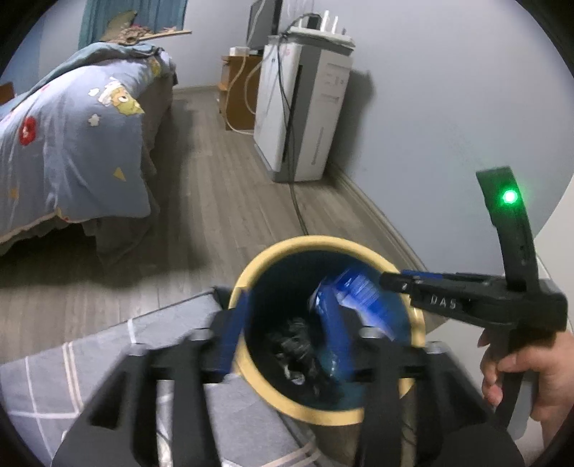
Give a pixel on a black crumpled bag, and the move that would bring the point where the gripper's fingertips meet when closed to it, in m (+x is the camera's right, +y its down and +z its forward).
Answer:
[294, 341], offset (0.014, 0.157, 0.242)

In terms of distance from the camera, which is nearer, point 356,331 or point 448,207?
point 356,331

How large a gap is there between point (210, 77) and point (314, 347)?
120.25 inches

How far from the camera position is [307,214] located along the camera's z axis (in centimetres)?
78.5

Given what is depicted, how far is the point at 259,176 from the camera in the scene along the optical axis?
91.6cm

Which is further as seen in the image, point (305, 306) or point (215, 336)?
point (305, 306)

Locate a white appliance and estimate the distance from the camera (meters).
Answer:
(305, 108), 0.687 meters

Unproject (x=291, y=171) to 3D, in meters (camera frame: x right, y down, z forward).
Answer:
(0.016, -0.267, 0.873)

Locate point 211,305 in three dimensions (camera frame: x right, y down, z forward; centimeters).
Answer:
(-9.7, 8.7, 26.1)

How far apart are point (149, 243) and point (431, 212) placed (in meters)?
0.848

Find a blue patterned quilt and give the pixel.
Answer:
(72, 144)

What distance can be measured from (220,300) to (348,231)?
0.576 m

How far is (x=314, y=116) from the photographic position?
2.368ft

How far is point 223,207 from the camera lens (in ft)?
2.440

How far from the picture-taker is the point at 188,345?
7.4cm

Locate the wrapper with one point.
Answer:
(344, 298)

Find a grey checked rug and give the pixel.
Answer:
[72, 377]

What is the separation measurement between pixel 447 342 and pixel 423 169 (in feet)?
1.556

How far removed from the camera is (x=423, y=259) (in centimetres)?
59.1

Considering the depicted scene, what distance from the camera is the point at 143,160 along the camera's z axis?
582 mm

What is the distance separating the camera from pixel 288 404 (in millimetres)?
167

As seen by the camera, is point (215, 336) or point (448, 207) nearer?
point (215, 336)
